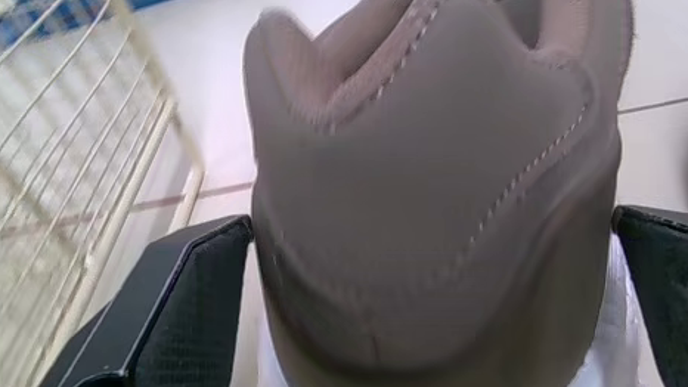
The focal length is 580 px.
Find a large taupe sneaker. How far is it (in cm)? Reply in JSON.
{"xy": [455, 115], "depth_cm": 7.8}
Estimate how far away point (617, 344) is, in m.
0.108
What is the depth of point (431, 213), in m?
0.077
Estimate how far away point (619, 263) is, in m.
0.108
